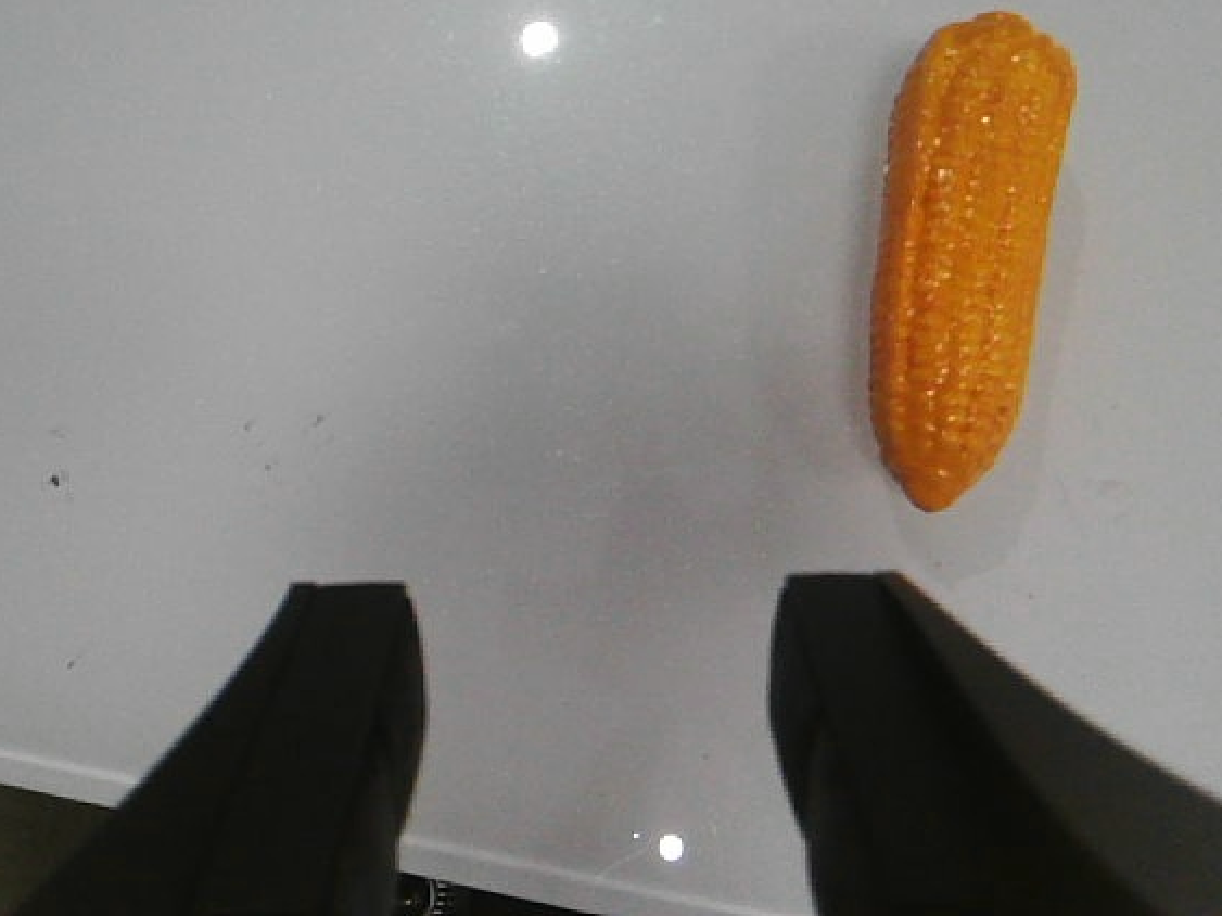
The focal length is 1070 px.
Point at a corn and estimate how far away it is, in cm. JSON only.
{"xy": [984, 100], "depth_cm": 28.0}
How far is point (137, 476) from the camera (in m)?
0.334
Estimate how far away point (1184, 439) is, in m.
0.293
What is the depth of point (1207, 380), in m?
0.296
